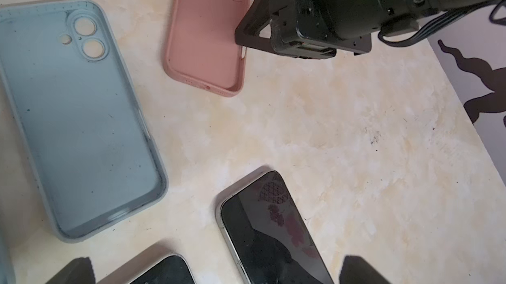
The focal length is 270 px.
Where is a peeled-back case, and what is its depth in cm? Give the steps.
Pixel: (94, 158)
Edges: (40, 2), (116, 221)
Apparent size = √((116 - 40)² + (221 - 2)²) = 232 px
Physical size ≈ 15.3 cm
Distance = focal length × physical size / apparent size = 270 × 15.3 / 232 = 17.8 cm
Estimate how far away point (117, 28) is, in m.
0.22
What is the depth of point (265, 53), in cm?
28.6
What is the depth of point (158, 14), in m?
0.24
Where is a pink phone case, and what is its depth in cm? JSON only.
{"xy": [204, 58], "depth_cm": 24.9}
